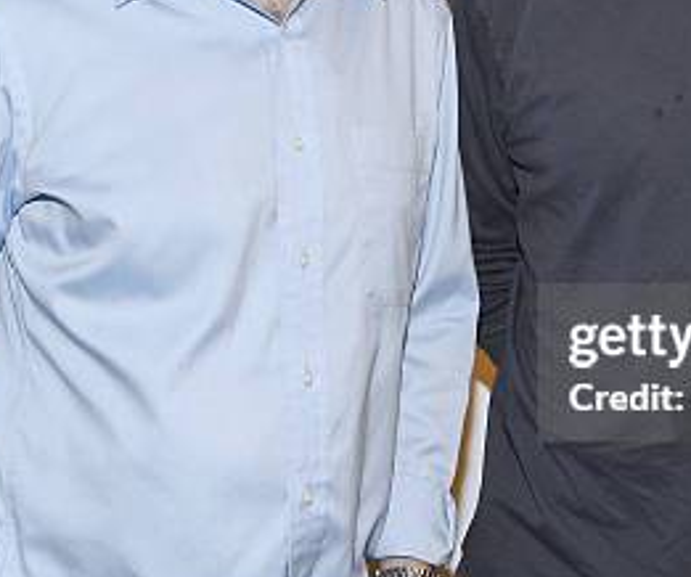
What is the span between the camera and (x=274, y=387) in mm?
1639

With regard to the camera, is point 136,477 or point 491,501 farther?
point 491,501

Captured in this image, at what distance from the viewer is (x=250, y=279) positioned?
1634mm

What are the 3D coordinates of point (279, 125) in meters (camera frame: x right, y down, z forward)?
(-0.06, -0.15, 1.65)

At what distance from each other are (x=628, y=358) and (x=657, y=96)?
27cm

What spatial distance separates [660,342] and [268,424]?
1.49 feet

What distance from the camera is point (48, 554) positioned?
165cm

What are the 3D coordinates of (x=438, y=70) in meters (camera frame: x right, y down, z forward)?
(0.10, -0.23, 1.86)

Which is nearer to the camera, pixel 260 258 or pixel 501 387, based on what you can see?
pixel 260 258

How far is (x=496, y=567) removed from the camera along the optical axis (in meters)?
1.90

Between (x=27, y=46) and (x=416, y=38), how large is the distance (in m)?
0.43

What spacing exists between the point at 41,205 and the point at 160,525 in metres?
0.30

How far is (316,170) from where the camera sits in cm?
166

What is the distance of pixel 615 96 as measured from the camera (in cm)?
180

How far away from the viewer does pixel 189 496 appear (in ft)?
5.34

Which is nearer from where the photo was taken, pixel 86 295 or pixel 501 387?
pixel 86 295

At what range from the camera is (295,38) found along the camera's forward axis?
168cm

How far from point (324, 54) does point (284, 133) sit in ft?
0.31

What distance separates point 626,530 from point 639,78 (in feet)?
1.48

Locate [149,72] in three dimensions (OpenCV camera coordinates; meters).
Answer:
(-0.18, -0.19, 1.62)

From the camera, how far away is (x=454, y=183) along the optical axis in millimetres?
1887
